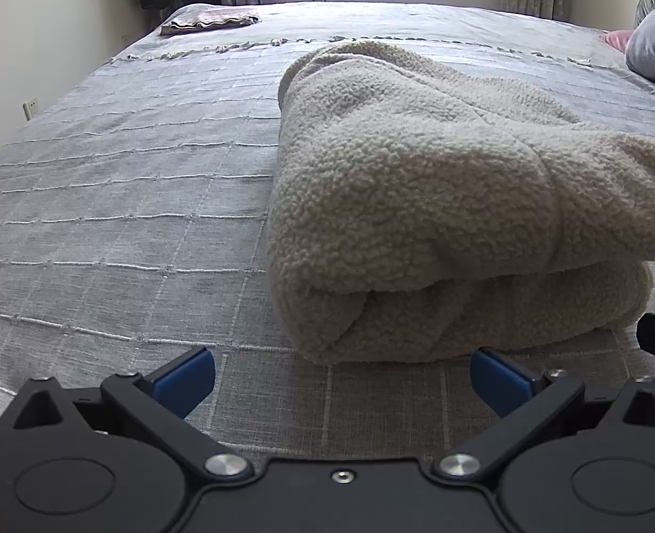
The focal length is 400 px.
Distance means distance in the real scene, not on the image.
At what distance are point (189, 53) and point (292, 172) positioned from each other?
2.715ft

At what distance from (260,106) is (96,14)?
5.529 ft

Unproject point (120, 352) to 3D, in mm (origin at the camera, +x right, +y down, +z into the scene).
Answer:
(-146, 61, 248)

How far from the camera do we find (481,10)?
119.2cm

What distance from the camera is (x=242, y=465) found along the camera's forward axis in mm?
62

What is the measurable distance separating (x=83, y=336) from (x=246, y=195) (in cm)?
19.6

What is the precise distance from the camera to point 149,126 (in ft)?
1.641

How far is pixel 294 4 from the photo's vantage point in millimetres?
1236

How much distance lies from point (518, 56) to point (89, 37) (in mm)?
1815

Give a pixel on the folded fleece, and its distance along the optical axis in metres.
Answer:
(457, 215), 0.154 metres

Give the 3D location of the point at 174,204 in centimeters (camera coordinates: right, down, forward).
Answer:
(-15.0, -5.9, 36.6)

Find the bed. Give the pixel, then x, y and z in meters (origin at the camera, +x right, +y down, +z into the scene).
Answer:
(109, 215), at (-0.224, -0.051, 0.361)

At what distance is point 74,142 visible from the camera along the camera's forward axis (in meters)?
0.491

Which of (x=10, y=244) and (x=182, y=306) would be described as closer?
(x=182, y=306)

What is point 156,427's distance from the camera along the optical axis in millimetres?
72

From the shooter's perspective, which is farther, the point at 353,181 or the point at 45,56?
the point at 45,56

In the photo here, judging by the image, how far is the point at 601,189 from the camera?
15.1cm

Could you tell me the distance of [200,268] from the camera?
0.994 ft

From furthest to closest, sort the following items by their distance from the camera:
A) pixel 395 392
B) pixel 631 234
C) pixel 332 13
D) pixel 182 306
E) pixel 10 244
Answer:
pixel 332 13 → pixel 10 244 → pixel 182 306 → pixel 395 392 → pixel 631 234
